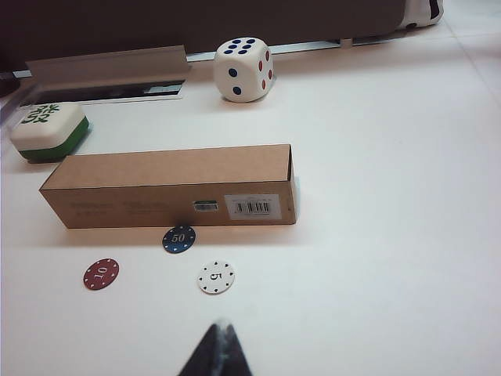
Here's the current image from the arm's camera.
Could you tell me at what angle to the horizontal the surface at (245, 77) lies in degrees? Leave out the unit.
90
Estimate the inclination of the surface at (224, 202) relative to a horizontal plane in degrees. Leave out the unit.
87
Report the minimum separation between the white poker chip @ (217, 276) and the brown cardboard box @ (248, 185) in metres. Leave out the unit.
0.05
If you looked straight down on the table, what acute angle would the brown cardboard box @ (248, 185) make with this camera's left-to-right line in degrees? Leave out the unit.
7
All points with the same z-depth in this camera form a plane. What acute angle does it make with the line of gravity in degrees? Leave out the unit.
43
